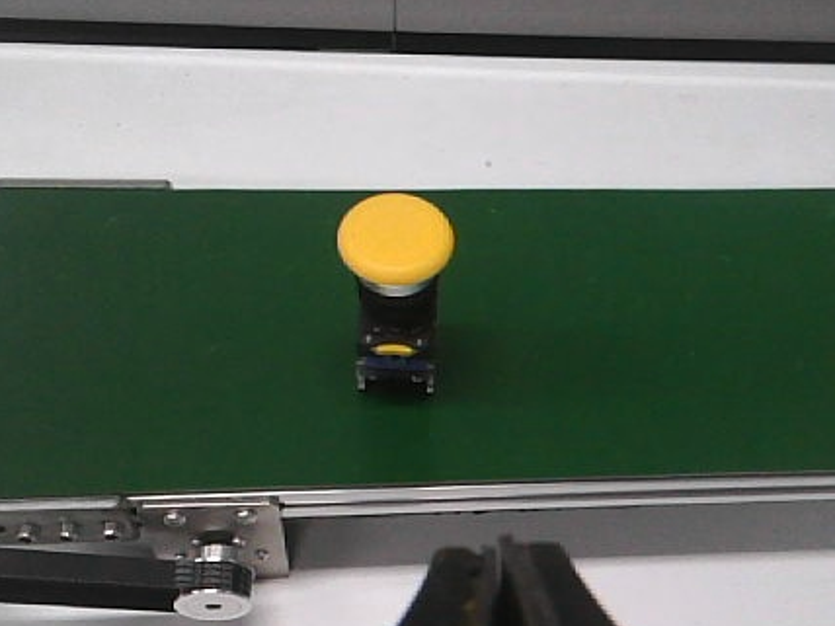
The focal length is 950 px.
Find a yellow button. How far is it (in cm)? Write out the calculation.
Location: (395, 238)
Edge pixels: (338, 240), (453, 240)
Span in the image = 453 − 338 = 115 px
Physical span ≈ 3.6 cm
Distance from the camera = focal length × physical span / span in the image = 950 × 3.6 / 115 = 29.7 cm
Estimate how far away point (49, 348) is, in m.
0.367
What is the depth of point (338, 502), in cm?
34.8
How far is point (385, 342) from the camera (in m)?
0.337
